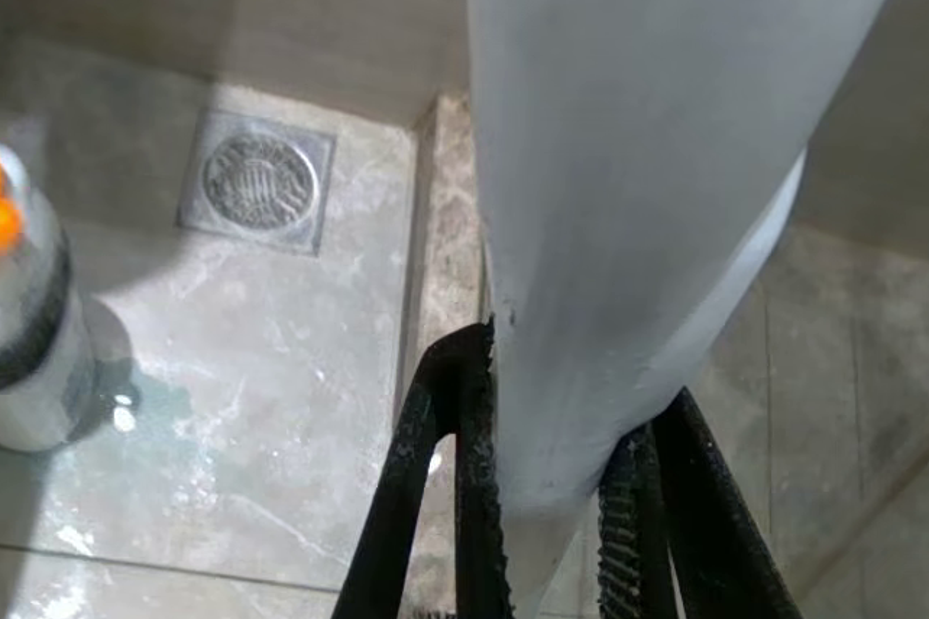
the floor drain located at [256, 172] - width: 98 millimetres.
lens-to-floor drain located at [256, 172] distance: 690 millimetres.
